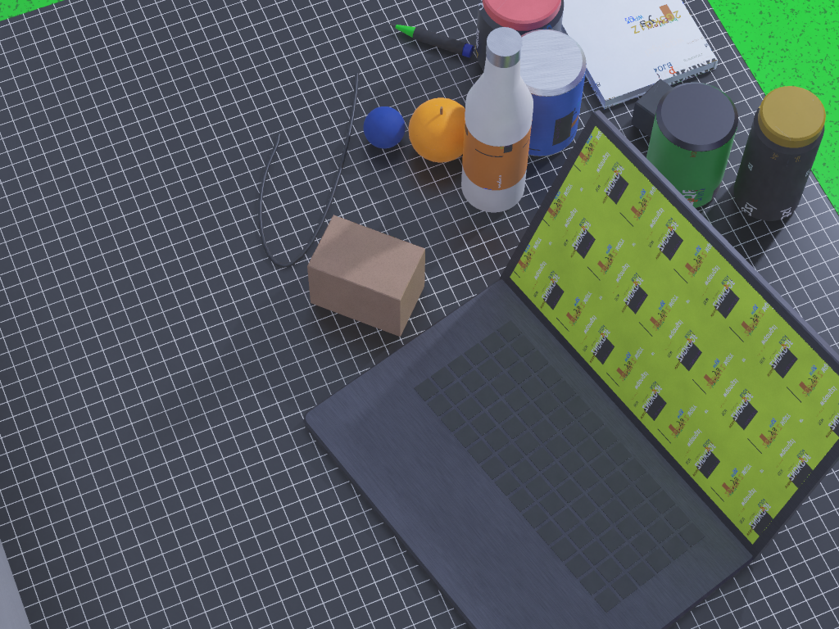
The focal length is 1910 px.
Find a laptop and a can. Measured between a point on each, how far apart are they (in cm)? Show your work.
Laptop: at (595, 414), depth ≈ 168.6 cm
Can: at (693, 139), depth ≈ 170.3 cm
Gap in the image plane ≈ 26.0 cm
Depth gap = 170.3 − 168.6 = 1.7 cm
Straight-line distance = √(gap in the image plane² + depth gap²) = √(26.0² + 1.7²) = 26.1 cm
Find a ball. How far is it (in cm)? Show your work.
Location: (384, 127)
Edges: (364, 127), (405, 127)
Apparent size = 405 − 364 = 41 px
Real size ≈ 3.9 cm
Distance = focal length × real size / apparent size = 1910 × 3.9 / 41 = 181.7 cm
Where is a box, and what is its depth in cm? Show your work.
Location: (366, 275)
Edges: (313, 255), (419, 295)
Apparent size = √((419 − 313)² + (295 − 255)²) = 113 px
Real size ≈ 10.7 cm
Distance = focal length × real size / apparent size = 1910 × 10.7 / 113 = 180.9 cm
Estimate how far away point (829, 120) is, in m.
2.661
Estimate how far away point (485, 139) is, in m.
1.687
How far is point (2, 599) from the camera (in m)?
1.383
